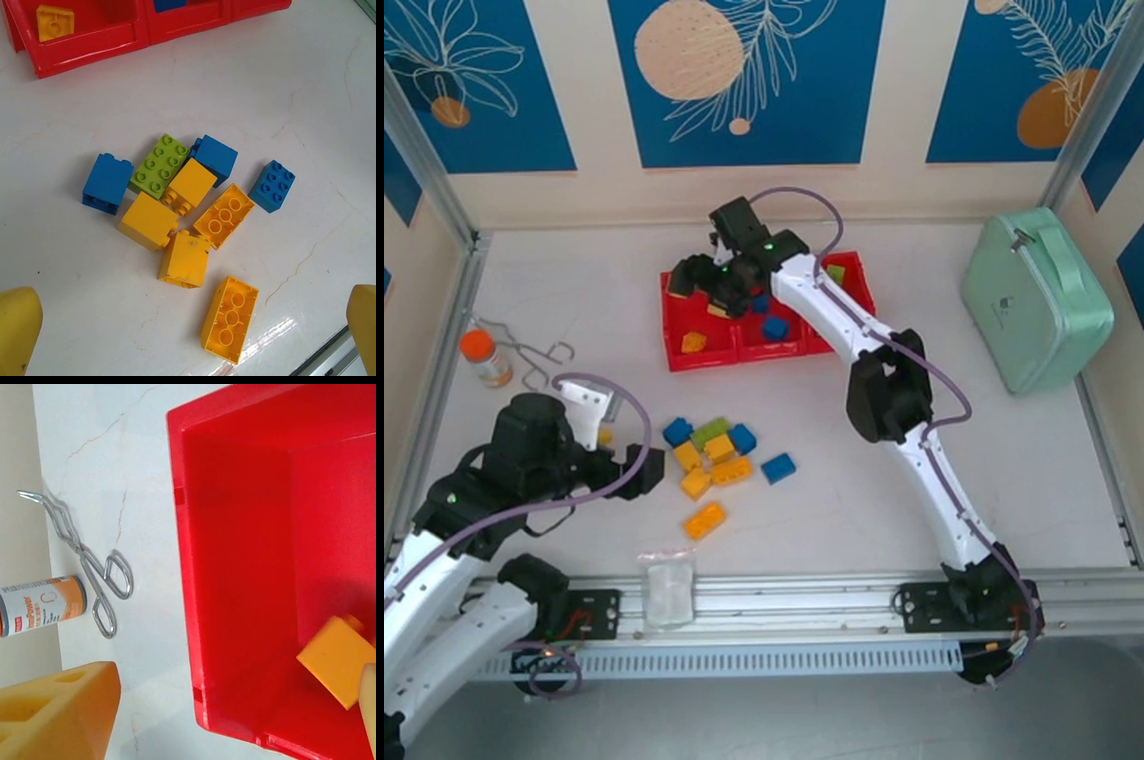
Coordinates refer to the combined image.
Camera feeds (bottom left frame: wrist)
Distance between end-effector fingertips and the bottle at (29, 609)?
33.8 centimetres
